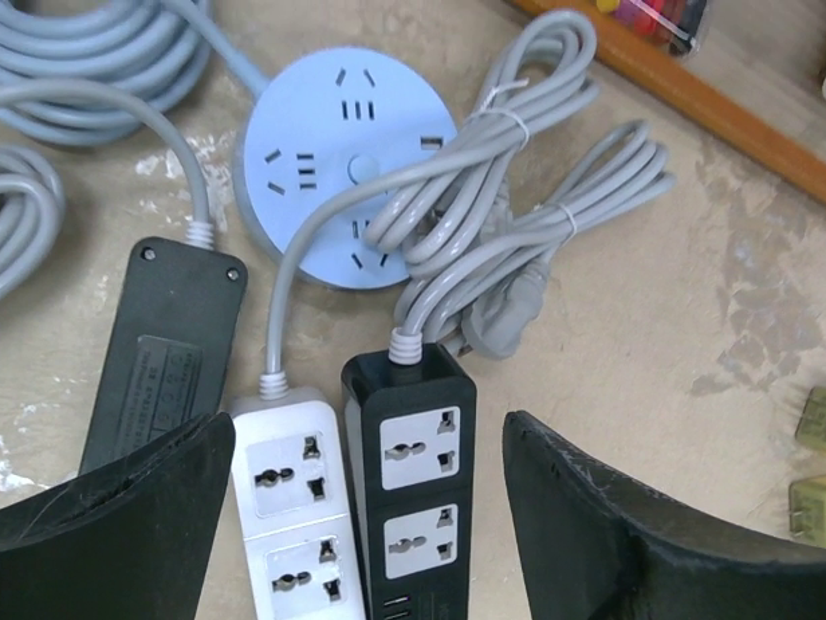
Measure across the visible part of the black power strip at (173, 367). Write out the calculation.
Physical size ~ 4.8 cm
Opposite edges: (107, 352), (224, 379)
Size in pixels = sqrt((224 - 107)**2 + (379 - 352)**2) = 120 px
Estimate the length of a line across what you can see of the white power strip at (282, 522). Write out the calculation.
Physical size ~ 4.7 cm
Opposite edges: (241, 529), (348, 513)
Size in pixels = sqrt((348 - 241)**2 + (529 - 513)**2) = 108 px
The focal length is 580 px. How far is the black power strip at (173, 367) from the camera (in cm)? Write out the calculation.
Distance = focal length * physical size / size in pixels = 580 * 4.8 / 120 = 23.2 cm
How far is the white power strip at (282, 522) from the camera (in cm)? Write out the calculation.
Distance = focal length * physical size / size in pixels = 580 * 4.7 / 108 = 25.2 cm
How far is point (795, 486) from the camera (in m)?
0.38
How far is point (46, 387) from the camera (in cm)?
25.9
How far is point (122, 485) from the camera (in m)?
0.09
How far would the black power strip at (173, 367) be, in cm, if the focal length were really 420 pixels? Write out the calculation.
Distance = focal length * physical size / size in pixels = 420 * 4.8 / 120 = 16.8 cm
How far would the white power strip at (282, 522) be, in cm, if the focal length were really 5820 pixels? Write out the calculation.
Distance = focal length * physical size / size in pixels = 5820 * 4.7 / 108 = 253.3 cm
